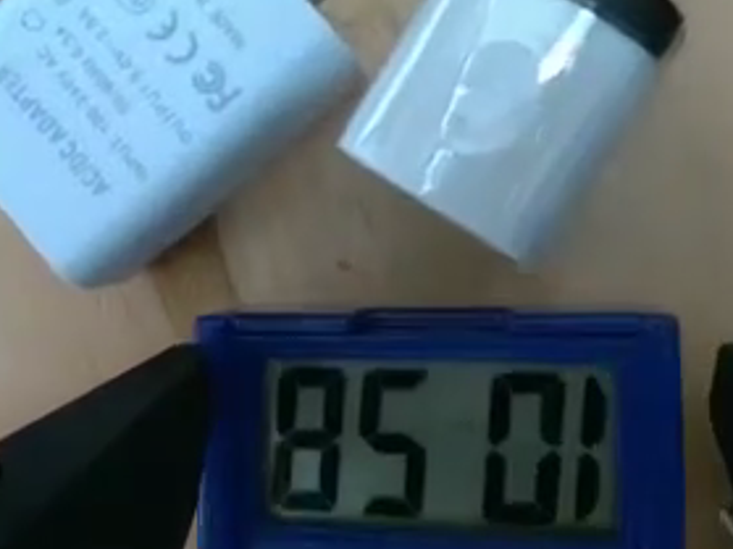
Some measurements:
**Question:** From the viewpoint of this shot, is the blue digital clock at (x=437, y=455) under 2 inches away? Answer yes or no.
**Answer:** no

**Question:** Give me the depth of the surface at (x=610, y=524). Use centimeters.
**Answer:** 10.1 centimeters

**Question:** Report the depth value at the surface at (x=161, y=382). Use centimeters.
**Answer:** 9.2 centimeters

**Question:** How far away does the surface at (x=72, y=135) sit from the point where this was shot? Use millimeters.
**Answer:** 104 millimeters

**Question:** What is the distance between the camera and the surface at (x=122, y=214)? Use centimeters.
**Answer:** 10.5 centimeters

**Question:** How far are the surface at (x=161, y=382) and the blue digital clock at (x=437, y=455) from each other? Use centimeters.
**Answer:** 3.4 centimeters

